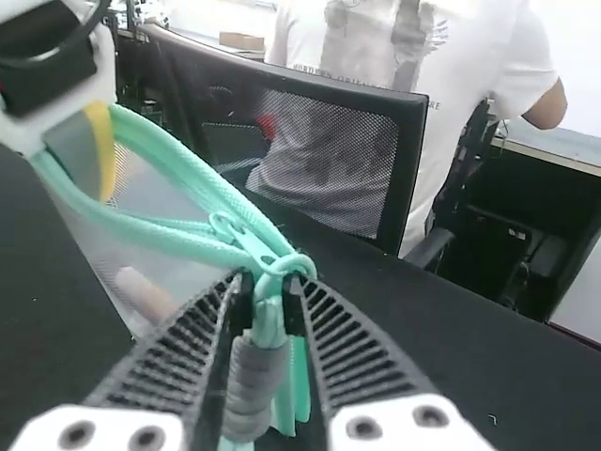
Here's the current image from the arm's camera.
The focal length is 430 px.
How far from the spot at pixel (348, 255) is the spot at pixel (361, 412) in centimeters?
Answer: 41.1 centimetres
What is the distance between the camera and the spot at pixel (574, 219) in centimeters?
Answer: 113.4 centimetres
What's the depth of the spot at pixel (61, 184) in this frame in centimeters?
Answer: 16.4 centimetres
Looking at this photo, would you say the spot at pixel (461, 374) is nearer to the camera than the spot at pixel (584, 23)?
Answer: yes
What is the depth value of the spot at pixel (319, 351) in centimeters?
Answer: 9.5 centimetres
